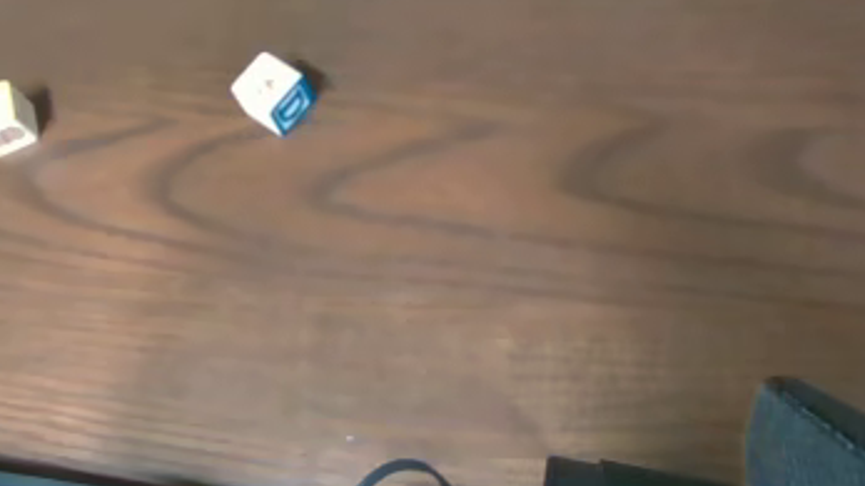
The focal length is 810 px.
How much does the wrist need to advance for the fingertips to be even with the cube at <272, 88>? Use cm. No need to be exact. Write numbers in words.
thirty-five centimetres
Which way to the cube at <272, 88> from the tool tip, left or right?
left
